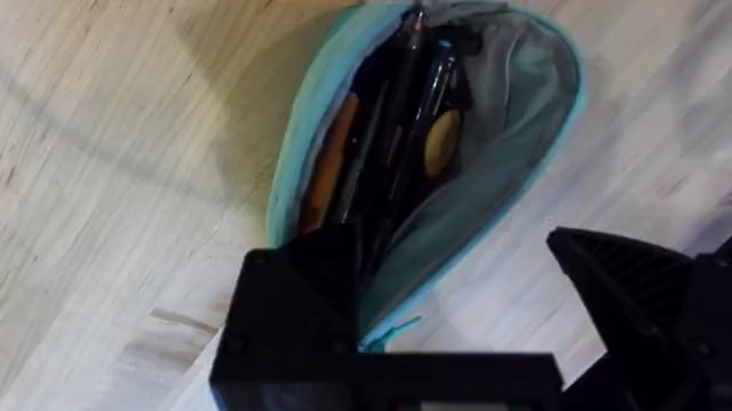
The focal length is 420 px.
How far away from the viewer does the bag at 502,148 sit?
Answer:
About 217 millimetres.
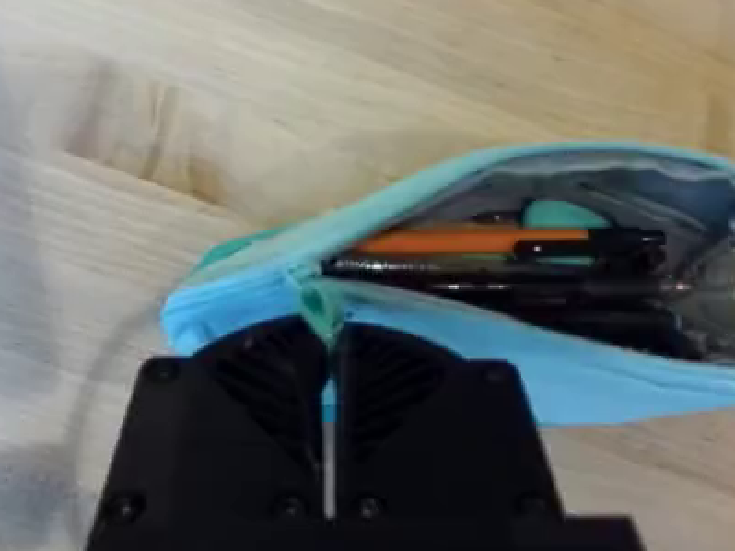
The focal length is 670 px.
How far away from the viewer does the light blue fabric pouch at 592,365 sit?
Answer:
About 223 millimetres.
